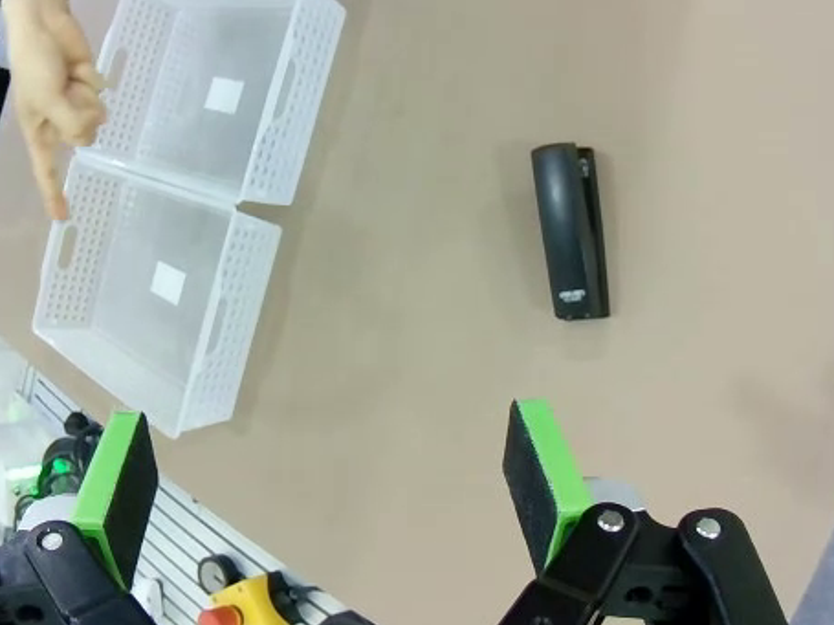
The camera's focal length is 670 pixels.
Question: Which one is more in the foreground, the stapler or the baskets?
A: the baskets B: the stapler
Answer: B

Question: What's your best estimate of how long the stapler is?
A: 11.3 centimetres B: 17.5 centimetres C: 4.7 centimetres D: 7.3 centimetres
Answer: A

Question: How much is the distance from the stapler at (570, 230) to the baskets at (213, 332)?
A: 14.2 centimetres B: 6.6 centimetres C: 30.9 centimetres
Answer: C

